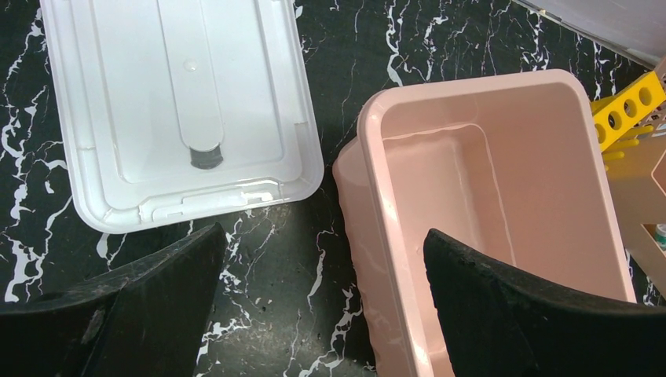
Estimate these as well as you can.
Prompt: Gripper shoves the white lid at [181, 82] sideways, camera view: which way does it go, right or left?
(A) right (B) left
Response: B

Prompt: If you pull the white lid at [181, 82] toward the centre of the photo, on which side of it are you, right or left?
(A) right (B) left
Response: A

